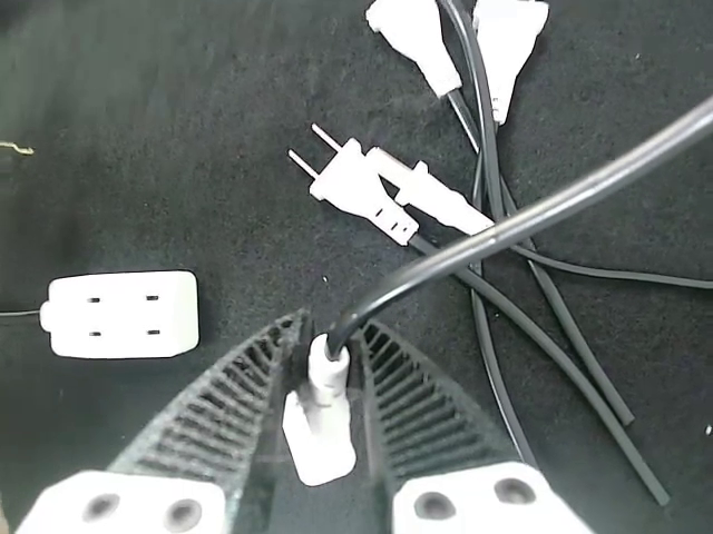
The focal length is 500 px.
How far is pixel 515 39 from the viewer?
0.564ft

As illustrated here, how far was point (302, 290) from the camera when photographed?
186 mm

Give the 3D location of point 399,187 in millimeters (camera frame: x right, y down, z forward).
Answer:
(17, -25, 174)

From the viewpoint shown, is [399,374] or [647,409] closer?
[399,374]

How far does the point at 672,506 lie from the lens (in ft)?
0.560

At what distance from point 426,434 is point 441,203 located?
0.097 meters

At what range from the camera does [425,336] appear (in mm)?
180

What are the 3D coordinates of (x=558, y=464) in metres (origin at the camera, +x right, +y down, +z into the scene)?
(0.072, 0.070, 0.175)

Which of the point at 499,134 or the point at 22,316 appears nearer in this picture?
the point at 499,134

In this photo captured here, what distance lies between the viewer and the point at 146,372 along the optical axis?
19.2 cm

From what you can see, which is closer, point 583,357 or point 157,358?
point 583,357

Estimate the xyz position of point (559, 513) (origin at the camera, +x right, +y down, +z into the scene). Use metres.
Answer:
(0.030, 0.036, 0.073)

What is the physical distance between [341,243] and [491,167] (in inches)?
2.30

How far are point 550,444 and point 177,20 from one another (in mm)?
207

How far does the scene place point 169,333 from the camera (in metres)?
0.174

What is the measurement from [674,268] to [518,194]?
5.7 cm

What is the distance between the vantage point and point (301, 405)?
0.420ft

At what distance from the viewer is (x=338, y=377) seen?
4.70 inches

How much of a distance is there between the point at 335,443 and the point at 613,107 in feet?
0.473

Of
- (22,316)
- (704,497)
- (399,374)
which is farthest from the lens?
(22,316)

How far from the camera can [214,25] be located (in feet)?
0.632

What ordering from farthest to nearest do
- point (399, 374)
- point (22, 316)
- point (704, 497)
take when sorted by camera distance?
1. point (22, 316)
2. point (704, 497)
3. point (399, 374)

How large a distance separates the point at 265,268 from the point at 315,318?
0.087ft
